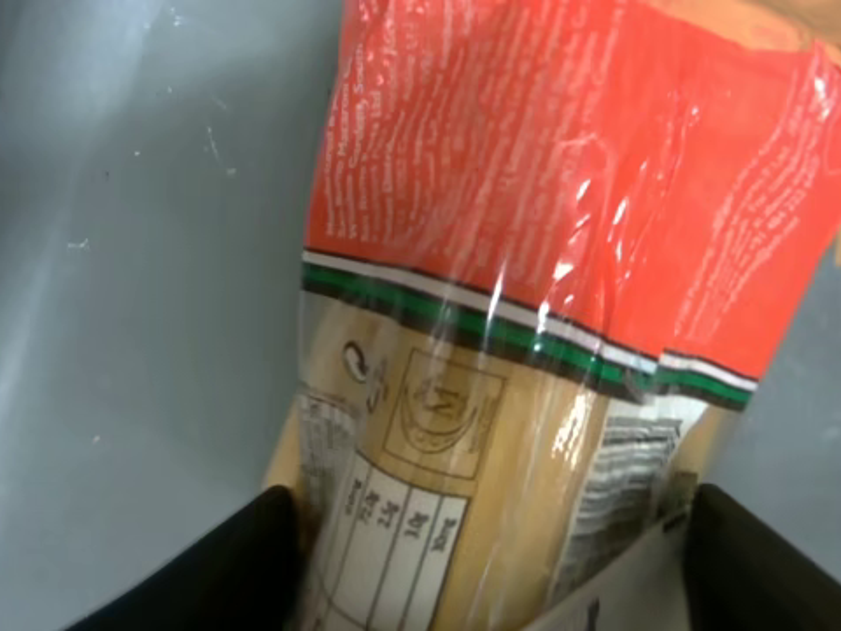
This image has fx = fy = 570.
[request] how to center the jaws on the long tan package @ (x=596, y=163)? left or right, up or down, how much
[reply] right: 1.4 cm / up: 5.9 cm
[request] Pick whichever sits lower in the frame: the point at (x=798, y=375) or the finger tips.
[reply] the finger tips
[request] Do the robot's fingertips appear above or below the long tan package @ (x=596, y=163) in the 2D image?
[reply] below
